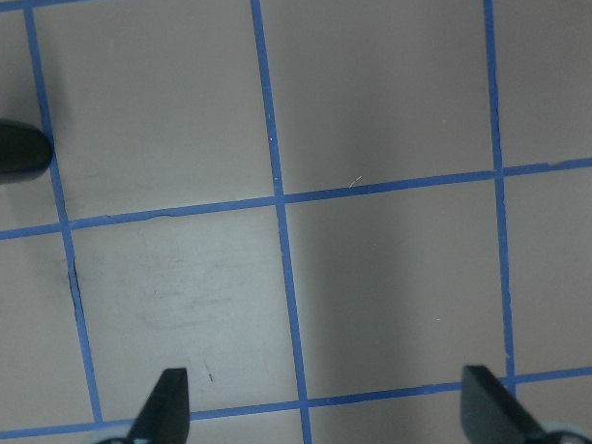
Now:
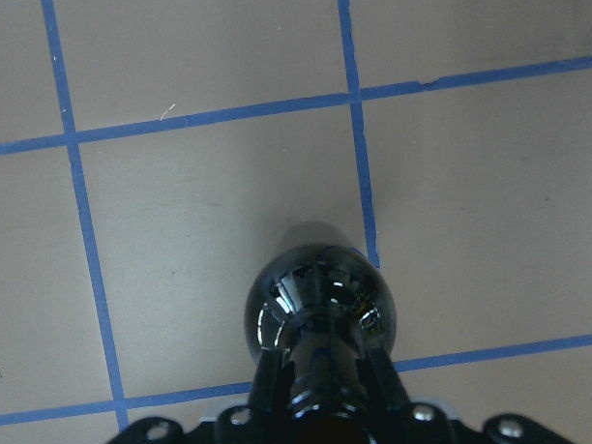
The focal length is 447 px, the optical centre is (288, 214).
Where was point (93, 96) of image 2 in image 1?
[299, 168]
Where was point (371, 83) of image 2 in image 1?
[512, 164]
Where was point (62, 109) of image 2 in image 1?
[274, 177]
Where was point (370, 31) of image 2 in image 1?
[513, 124]
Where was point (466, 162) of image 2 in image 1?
[581, 225]
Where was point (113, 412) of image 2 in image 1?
[298, 409]
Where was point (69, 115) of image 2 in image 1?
[279, 182]
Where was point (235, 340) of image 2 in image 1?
[396, 356]
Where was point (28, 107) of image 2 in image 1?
[248, 176]
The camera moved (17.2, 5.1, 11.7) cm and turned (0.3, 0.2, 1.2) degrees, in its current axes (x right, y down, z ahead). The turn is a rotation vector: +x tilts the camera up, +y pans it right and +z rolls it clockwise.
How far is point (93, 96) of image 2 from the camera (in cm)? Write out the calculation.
Same point in image 1: (299, 168)
Lens distortion: small
With the camera's turn undone = (299, 168) rotated by (-0.3, -0.2, -1.2) degrees = (296, 170)
Shift in x = 296 - 93 = 203 px
Pixels from centre = 296 - 288 = 8 px
Depth = (focal length * move right - pixels from centre * move ahead) / shift = (447 * 17.2 - 8 * 11.7) / 203 = (7688.4 - 93.6) / 203 = 7594.8 / 203 = 37.4 cm
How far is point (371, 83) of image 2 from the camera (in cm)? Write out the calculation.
Same point in image 1: (512, 164)
Lens distortion: small
With the camera's turn undone = (512, 164) rotated by (-0.3, -0.2, -1.2) degrees = (509, 162)
Shift in x = 509 - 371 = 138 px
Pixels from centre = 509 - 288 = 221 px
Depth = (focal length * move right - pixels from centre * move ahead) / shift = (447 * 17.2 - 221 * 11.7) / 138 = (7688.4 - 2585.7) / 138 = 5102.7 / 138 = 37.0 cm
